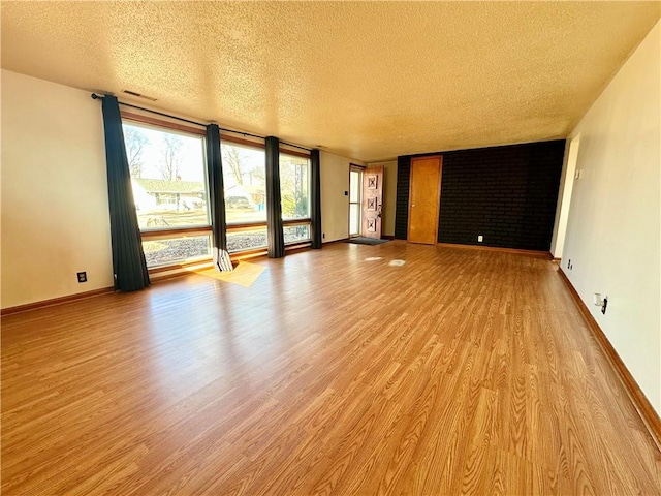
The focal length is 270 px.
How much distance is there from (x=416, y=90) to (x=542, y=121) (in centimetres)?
258

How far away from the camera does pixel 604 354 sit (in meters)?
2.03

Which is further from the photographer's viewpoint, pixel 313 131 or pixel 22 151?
pixel 313 131

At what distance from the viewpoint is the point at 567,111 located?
144 inches

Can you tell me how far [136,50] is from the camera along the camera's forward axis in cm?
221

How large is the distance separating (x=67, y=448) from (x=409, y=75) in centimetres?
357

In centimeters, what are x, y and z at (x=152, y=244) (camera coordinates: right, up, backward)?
(-259, 5, -393)

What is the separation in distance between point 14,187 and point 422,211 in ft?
23.6

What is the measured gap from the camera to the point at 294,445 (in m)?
1.28

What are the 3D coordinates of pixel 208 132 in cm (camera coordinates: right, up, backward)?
(-192, 180, -423)

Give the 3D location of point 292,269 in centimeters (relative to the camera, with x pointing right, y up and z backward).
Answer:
(-64, -36, -461)

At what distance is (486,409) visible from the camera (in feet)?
4.91

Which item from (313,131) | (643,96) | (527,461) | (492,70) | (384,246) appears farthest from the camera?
(384,246)

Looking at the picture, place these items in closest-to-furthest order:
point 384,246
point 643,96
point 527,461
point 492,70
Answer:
point 527,461 < point 643,96 < point 492,70 < point 384,246

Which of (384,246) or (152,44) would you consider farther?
(384,246)

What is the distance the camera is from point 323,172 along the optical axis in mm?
6848

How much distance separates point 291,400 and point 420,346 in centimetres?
112

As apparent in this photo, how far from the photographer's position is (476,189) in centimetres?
645

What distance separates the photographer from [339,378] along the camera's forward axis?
5.78 ft

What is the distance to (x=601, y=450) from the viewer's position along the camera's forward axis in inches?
49.2

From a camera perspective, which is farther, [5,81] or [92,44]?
[5,81]

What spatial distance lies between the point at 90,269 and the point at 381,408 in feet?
12.2

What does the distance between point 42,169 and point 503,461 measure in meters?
4.51
